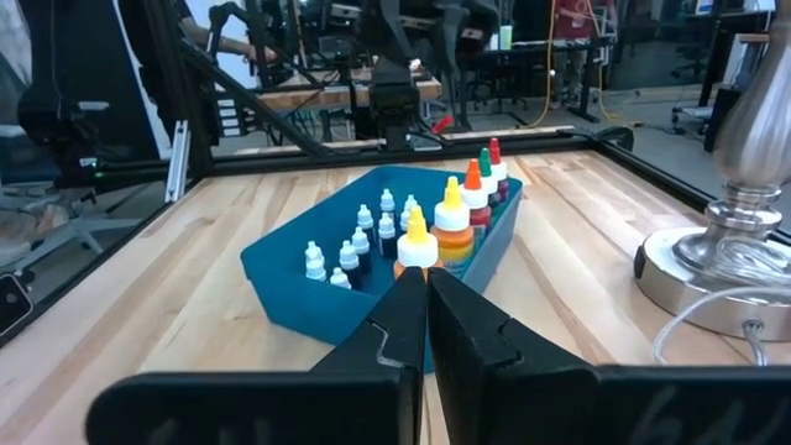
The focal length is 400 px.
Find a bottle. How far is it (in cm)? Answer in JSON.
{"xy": [418, 246], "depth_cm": 25.7}
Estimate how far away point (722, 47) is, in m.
3.114
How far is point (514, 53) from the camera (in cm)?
342.2
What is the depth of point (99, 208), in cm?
228.5
